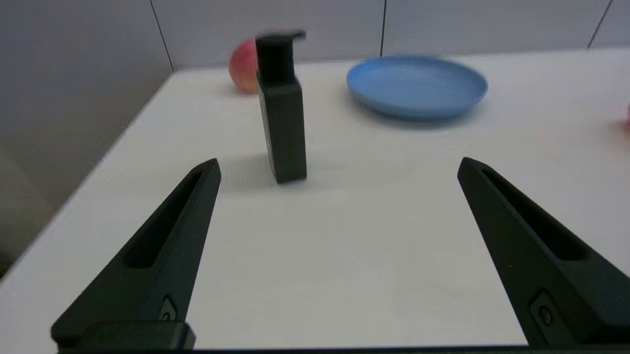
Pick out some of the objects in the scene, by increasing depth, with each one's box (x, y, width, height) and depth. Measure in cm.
black pump bottle: [255, 30, 52, 153], 27.0 cm
red apple: [229, 39, 29, 55], 47.4 cm
blue plate: [346, 56, 142, 64], 49.1 cm

